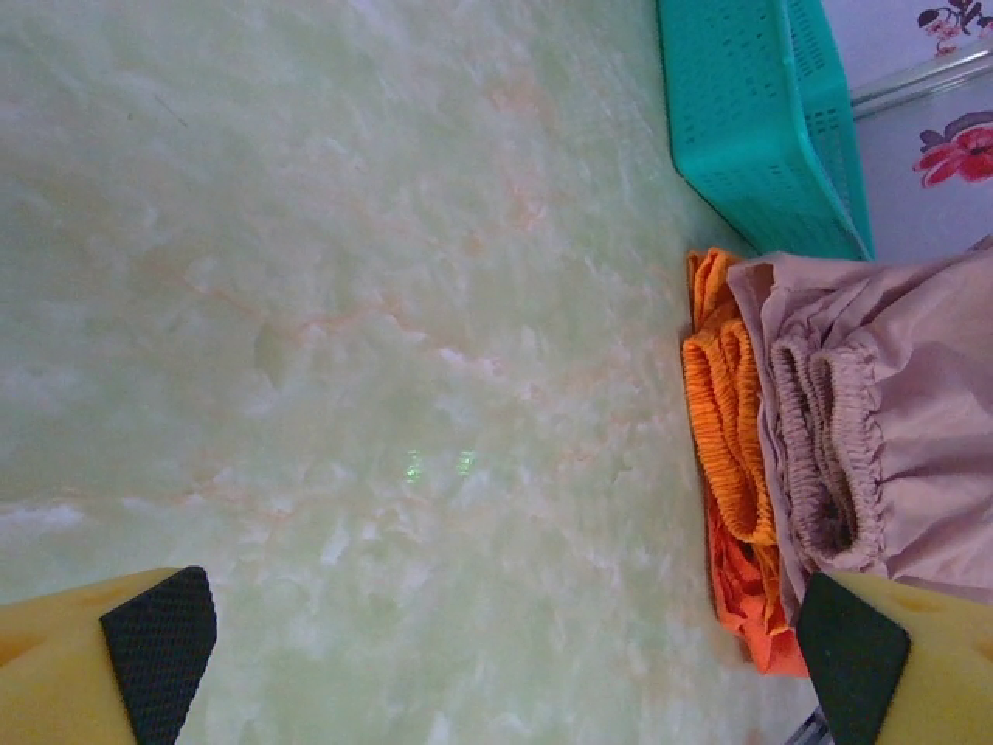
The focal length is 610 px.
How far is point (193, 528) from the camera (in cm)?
16.4
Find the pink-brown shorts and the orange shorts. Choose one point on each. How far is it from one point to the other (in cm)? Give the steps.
Pink-brown shorts: at (908, 404), depth ≈ 38.5 cm
Orange shorts: at (730, 421), depth ≈ 44.5 cm
Difference across the image ≈ 9.3 cm
Depth difference = 44.5 - 38.5 = 6.0 cm
Straight-line distance = sqrt(difference across the image^2 + depth difference^2) = sqrt(9.3^2 + 6.0^2) = 11.1 cm
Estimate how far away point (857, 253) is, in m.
0.603
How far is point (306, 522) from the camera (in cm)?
19.1
